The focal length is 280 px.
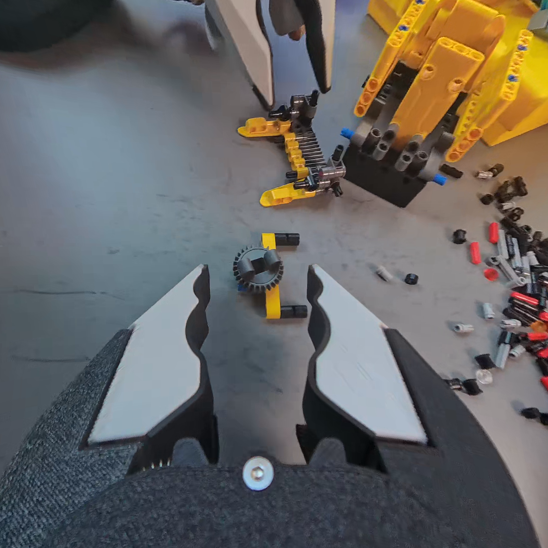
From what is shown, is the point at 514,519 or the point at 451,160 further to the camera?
the point at 451,160

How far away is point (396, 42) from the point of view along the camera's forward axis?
158 mm

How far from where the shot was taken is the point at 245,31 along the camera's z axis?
0.159 m

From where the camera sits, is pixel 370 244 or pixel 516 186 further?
pixel 516 186

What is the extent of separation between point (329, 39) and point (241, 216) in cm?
11.5

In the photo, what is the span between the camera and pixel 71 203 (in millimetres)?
172

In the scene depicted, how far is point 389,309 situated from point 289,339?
0.068m

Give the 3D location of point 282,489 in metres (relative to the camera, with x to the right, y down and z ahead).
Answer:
(0.001, 0.039, 0.047)

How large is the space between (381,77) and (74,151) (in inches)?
7.81

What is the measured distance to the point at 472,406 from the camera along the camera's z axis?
0.524 feet

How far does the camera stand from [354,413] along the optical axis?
6.5 cm

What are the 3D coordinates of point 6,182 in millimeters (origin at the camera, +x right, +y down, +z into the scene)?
(-168, -56, 170)

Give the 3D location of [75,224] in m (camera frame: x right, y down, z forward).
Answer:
(-0.123, -0.029, 0.167)

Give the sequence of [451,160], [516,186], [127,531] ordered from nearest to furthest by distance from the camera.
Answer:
[127,531] → [451,160] → [516,186]

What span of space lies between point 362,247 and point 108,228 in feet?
0.540

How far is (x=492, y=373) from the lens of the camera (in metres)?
0.170

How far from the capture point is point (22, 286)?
0.482 feet

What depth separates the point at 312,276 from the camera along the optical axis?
12.7cm

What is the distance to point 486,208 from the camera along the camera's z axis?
22.3 cm

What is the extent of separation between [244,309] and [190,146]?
0.127 meters

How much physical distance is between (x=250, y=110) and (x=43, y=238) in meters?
0.172

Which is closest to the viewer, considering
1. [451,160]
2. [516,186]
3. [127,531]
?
[127,531]
